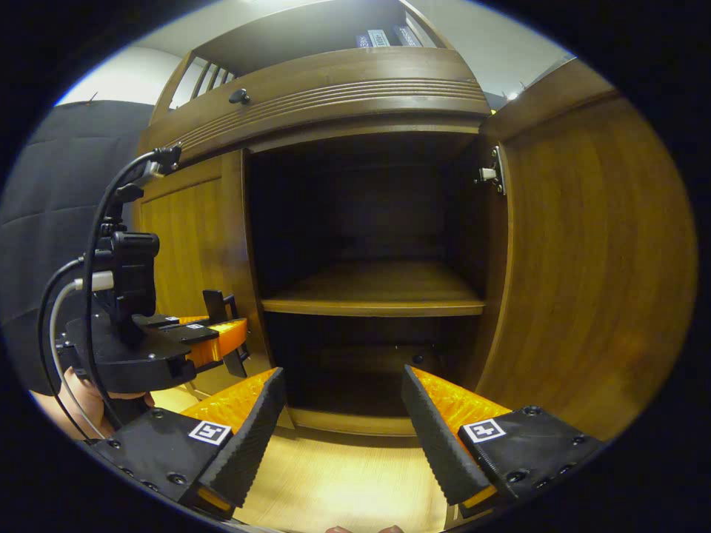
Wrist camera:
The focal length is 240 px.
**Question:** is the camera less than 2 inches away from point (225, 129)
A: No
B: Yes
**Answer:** A

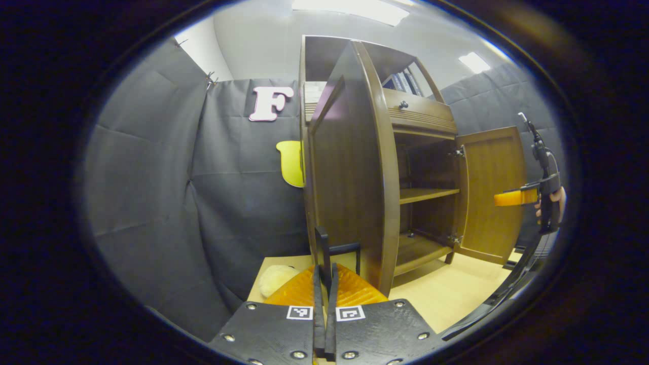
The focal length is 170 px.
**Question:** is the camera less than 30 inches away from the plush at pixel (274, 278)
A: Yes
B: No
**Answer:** A

